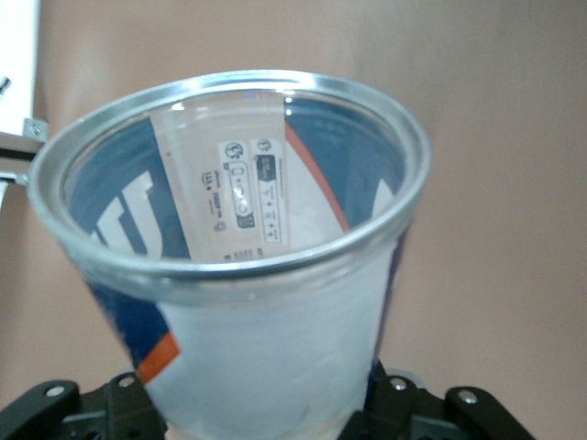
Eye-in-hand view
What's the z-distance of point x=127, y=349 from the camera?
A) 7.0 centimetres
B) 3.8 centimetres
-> A
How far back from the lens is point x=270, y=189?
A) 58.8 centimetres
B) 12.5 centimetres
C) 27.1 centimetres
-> B
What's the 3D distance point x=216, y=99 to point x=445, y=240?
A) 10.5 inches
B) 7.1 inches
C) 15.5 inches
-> A
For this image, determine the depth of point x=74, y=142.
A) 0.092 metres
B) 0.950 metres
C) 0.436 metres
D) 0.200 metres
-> A
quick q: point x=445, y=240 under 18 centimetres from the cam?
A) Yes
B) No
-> B
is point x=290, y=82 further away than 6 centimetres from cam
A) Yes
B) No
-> A
